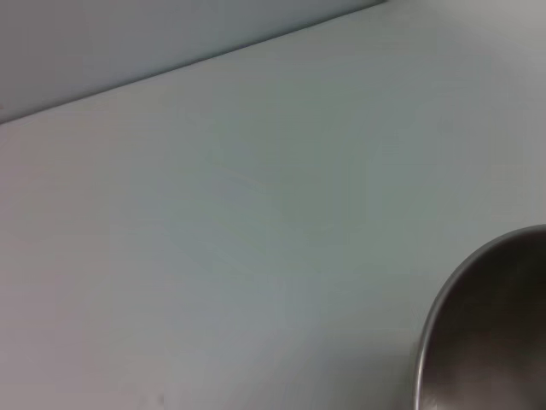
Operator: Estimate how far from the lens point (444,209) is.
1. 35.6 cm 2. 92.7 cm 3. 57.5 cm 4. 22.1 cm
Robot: 1
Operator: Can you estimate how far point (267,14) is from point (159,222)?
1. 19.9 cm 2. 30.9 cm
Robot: 1
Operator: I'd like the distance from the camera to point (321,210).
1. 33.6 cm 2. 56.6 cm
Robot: 1
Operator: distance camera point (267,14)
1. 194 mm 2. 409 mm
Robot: 2
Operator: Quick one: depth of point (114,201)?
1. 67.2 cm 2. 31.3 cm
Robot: 2
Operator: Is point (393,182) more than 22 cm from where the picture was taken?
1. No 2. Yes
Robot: 2
